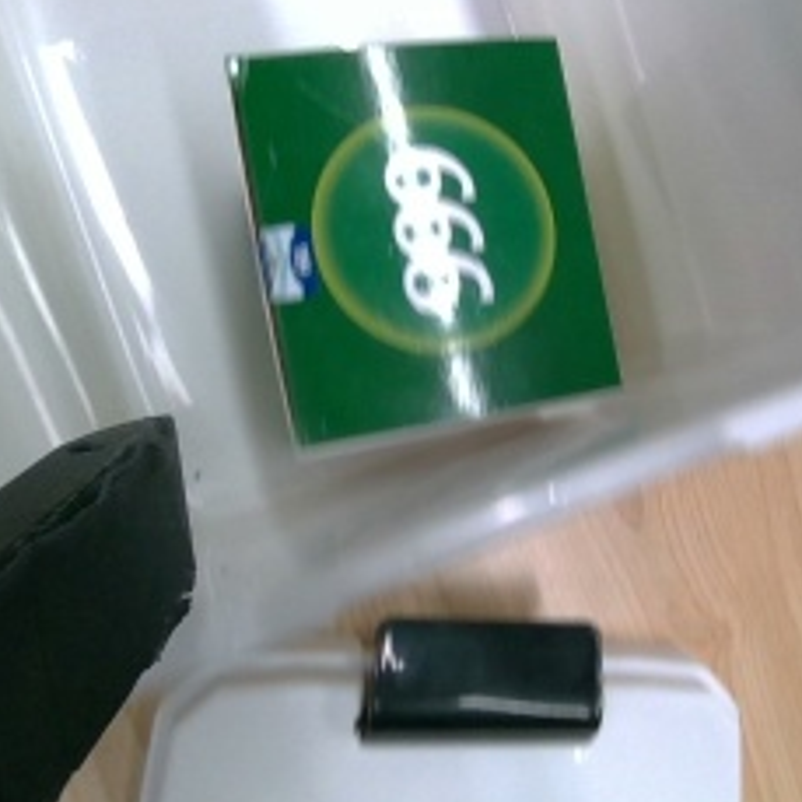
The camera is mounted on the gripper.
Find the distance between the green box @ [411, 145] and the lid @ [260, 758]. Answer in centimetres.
The distance is about 18.4 centimetres.

